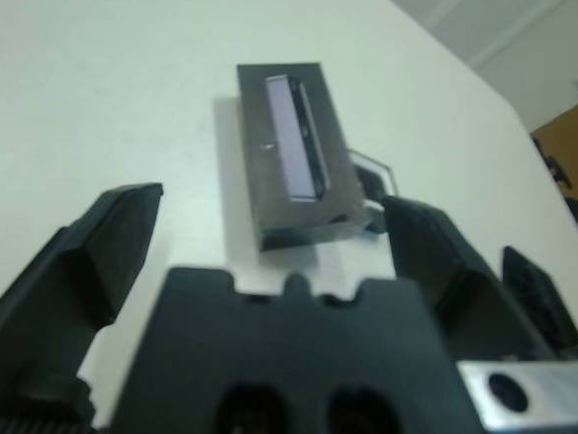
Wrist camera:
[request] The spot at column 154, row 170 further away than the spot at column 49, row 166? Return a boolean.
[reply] True
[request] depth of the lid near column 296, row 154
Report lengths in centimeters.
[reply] ~16 cm
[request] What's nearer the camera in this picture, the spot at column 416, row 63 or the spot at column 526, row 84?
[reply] The spot at column 416, row 63
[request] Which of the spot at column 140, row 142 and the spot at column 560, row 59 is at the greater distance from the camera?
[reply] The spot at column 560, row 59
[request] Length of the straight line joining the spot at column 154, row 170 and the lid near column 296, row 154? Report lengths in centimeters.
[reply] ~7 cm
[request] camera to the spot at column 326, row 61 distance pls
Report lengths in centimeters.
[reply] ~30 cm
